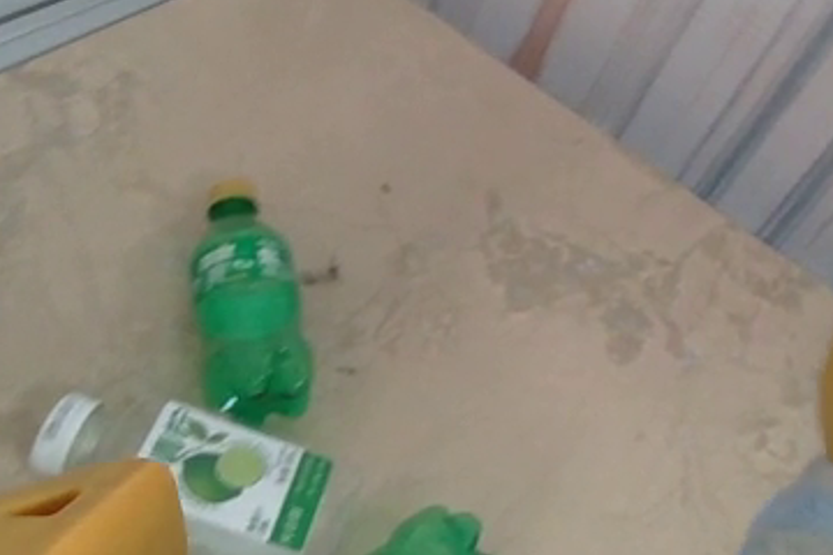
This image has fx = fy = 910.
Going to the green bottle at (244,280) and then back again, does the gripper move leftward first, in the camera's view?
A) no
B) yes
B
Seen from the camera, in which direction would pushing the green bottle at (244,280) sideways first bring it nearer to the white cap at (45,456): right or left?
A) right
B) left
B
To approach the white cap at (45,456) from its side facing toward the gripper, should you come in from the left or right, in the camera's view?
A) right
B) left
A
